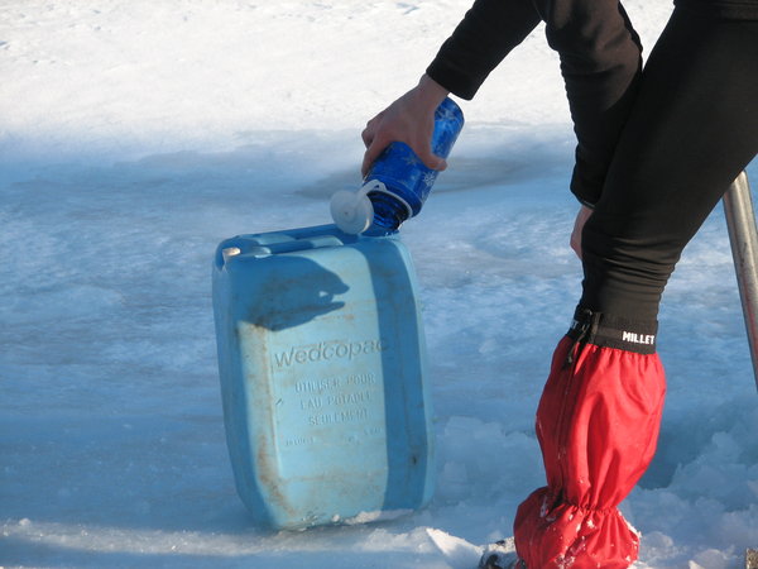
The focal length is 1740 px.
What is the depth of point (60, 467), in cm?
256.4
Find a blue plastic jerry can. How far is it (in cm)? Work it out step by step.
Pixel: (322, 377)
Opposite edges: (300, 230), (348, 521)
Apparent size = √((348 − 300)² + (521 − 230)²) = 295 px
Actual size ≈ 39.0 cm
Distance from the camera = focal length × actual size ÷ apparent size = 1740 × 39.0 ÷ 295 = 230.0 cm
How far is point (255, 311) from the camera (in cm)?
225.1
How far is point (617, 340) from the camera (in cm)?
189.8
